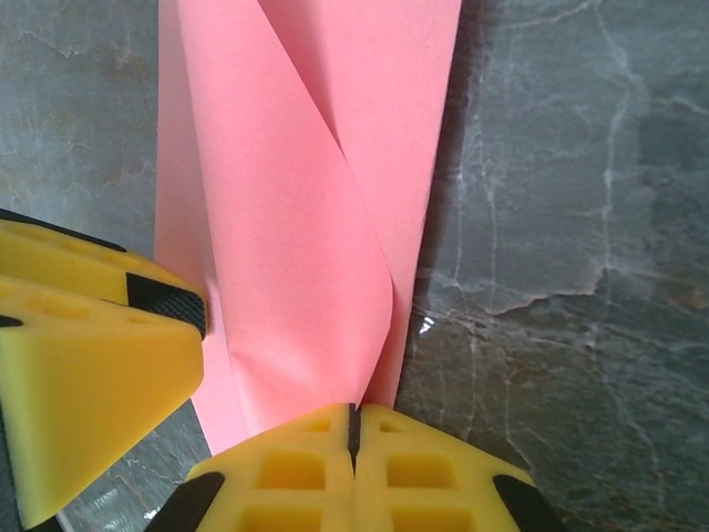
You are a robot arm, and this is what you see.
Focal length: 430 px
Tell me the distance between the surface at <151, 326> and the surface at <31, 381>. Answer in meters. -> Roughly 0.023 m.
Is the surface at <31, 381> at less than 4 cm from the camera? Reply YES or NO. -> NO
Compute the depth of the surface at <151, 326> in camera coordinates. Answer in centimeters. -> Maybe 8.8 cm.
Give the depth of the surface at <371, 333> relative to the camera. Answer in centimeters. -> 8.7 cm or so.
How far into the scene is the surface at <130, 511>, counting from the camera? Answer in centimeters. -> About 20.2 cm from the camera.
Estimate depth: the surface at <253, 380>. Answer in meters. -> About 0.112 m.
